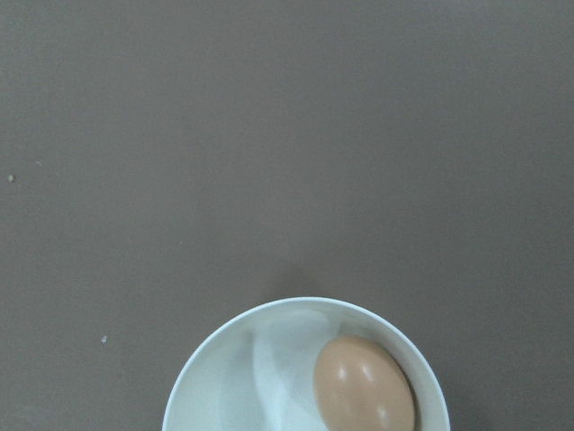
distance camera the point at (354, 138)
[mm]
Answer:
238 millimetres
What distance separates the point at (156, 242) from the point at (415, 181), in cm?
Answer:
14.8 centimetres
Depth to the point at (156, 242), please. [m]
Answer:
0.230 metres
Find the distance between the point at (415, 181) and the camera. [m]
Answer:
0.237 metres
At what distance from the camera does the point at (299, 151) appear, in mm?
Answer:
237 millimetres
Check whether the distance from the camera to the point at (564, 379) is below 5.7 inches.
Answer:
no
